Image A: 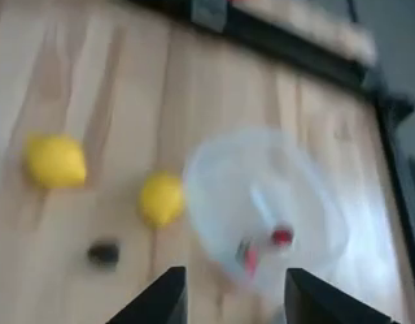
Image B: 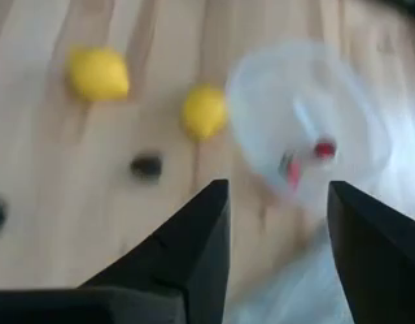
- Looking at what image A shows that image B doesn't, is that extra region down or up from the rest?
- Up.
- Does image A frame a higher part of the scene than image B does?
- Yes.
